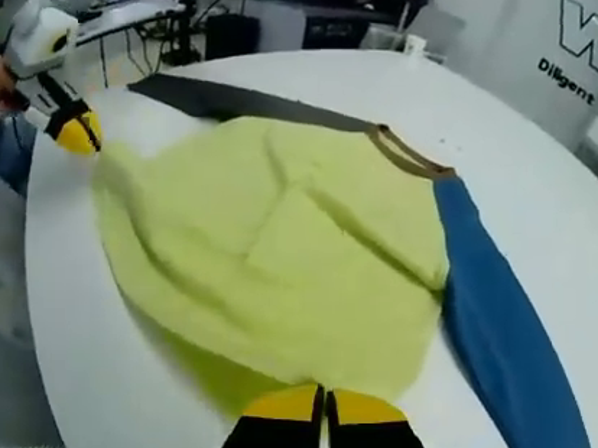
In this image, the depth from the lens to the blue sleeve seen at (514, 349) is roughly 0.209 m.
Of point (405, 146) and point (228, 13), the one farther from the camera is point (228, 13).
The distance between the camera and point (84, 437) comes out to 0.132 m.
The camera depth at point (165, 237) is 0.248 m.
